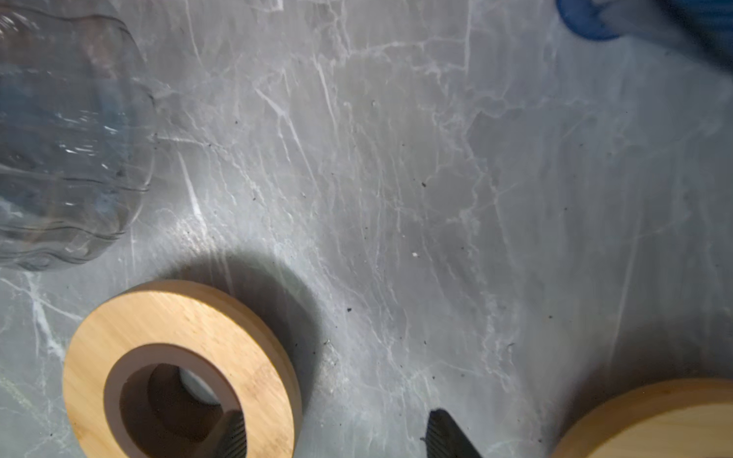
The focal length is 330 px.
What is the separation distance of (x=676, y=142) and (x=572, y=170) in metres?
0.033

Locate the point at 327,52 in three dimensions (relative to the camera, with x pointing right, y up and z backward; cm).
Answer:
(-1.5, 6.0, -12.2)

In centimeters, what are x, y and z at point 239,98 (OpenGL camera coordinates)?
(-5.0, 4.7, -12.6)

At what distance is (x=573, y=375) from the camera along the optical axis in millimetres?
139

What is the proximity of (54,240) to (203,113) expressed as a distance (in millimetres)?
66

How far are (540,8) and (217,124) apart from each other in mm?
121

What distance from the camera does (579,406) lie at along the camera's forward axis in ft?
0.464

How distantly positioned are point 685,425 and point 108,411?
207 millimetres

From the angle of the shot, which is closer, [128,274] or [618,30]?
[618,30]

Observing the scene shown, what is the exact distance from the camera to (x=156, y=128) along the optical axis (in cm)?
13.0

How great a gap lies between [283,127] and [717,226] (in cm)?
16.0

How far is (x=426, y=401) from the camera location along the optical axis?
146 mm

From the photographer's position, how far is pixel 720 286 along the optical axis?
130mm

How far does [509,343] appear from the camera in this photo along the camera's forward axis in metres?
0.138

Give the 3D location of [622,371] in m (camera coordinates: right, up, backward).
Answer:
(0.101, -0.053, -0.138)

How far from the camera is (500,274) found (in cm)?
13.3

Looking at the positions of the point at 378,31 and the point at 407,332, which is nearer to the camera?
the point at 378,31

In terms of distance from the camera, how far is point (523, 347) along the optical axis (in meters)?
0.138

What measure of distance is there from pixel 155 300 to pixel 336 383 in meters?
0.082

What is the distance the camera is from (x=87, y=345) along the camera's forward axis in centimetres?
12.2
